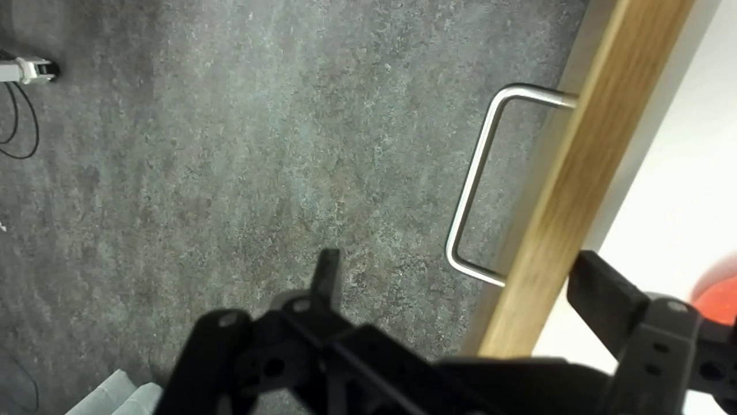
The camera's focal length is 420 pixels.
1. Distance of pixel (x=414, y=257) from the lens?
112.7 cm.
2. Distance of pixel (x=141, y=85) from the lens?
131.7 cm.
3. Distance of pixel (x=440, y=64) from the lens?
95.8 cm.
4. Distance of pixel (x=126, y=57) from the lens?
130.5 cm.
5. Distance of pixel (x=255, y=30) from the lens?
110.8 cm.
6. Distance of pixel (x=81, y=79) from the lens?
141.3 cm.
